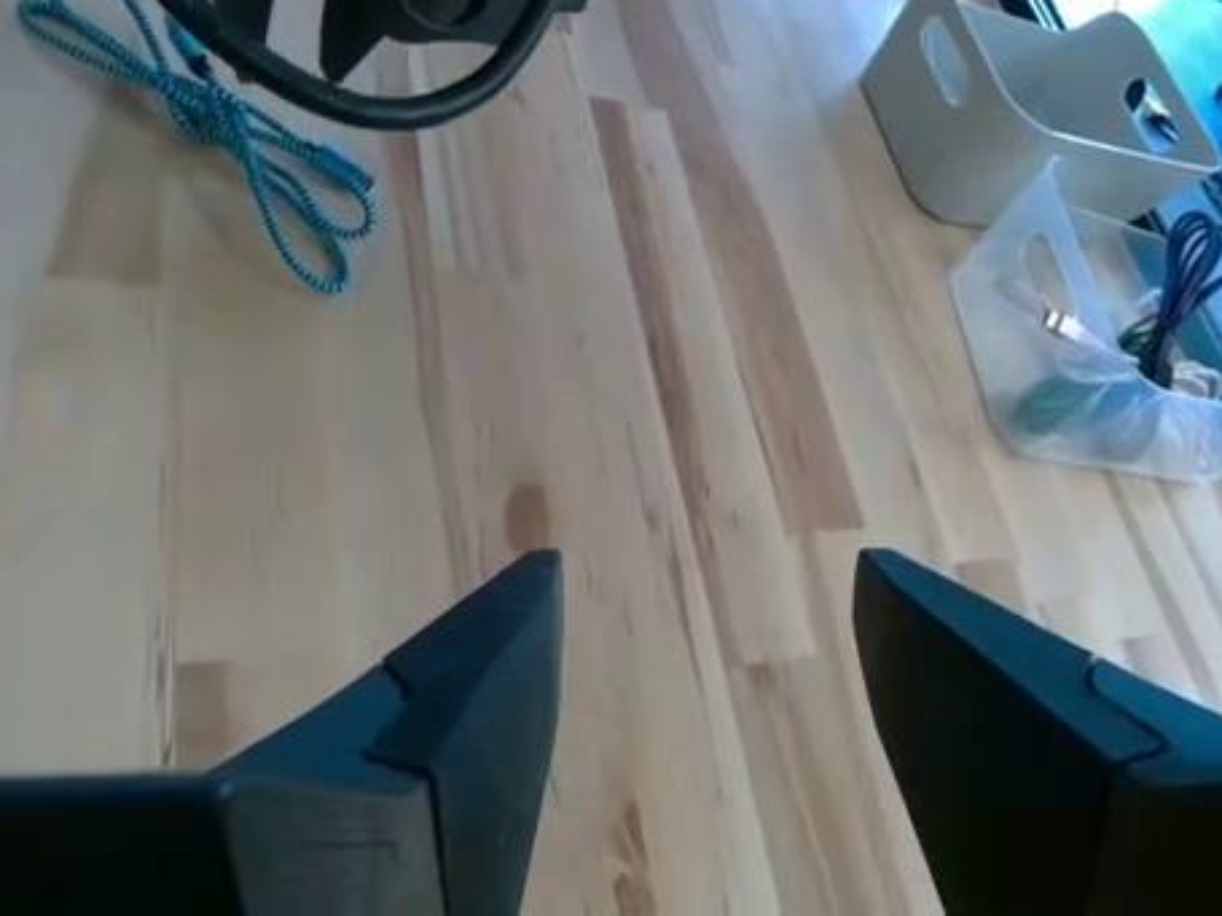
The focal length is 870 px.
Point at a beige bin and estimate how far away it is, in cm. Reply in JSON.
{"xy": [995, 92], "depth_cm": 44.7}
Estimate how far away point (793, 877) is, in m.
0.291
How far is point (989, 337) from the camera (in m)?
0.457
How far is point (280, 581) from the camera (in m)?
0.261
